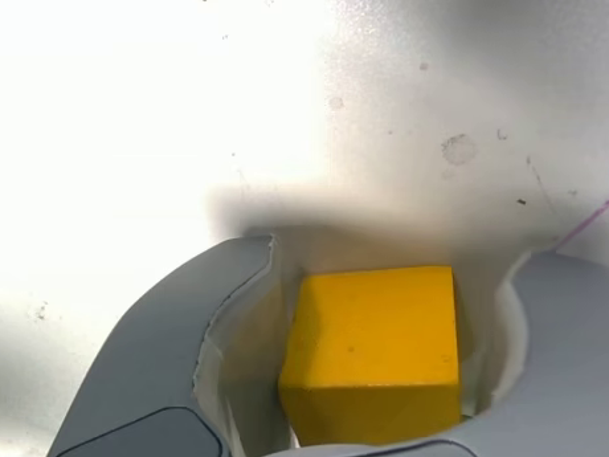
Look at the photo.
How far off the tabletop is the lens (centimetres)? ~11.2 centimeters
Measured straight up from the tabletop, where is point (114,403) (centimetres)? ~7.1 centimeters
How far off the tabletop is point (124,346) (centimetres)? ~5.9 centimeters
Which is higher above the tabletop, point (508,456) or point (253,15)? point (508,456)
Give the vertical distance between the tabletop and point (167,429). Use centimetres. ~7.4 centimeters
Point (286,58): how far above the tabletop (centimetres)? ~0.0 centimeters
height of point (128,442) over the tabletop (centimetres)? ~7.7 centimeters
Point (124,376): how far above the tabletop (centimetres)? ~6.5 centimeters
